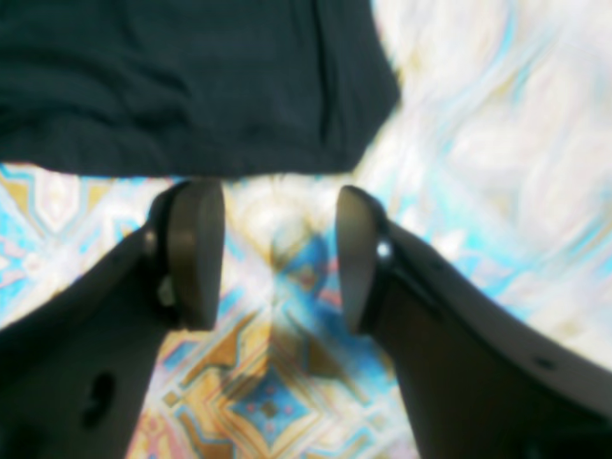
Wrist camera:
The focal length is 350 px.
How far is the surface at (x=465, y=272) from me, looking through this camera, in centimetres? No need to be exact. It's roughly 16 centimetres from the lens.
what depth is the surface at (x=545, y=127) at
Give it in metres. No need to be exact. About 0.16 metres.
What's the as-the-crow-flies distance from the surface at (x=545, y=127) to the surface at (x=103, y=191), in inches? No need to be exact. My estimate is 8 inches.
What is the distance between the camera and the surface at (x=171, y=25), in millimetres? Maybe 177 millimetres.
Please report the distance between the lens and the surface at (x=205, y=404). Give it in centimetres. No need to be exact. Maybe 17 centimetres.
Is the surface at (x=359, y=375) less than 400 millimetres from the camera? yes
